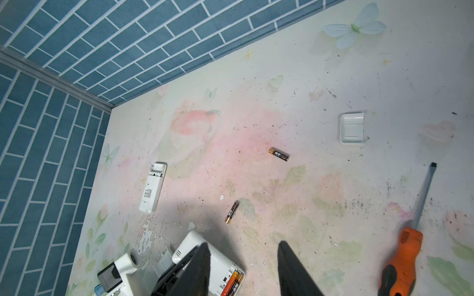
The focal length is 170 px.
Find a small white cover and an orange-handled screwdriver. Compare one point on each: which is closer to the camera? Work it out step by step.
Small white cover: pixel (352, 127), depth ≈ 30.6 cm
Orange-handled screwdriver: pixel (402, 256), depth ≈ 22.2 cm
Depths: 22.2 < 30.6
Closer: orange-handled screwdriver
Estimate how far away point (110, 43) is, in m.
0.513
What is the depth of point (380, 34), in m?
0.337
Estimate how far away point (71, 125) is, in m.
0.656
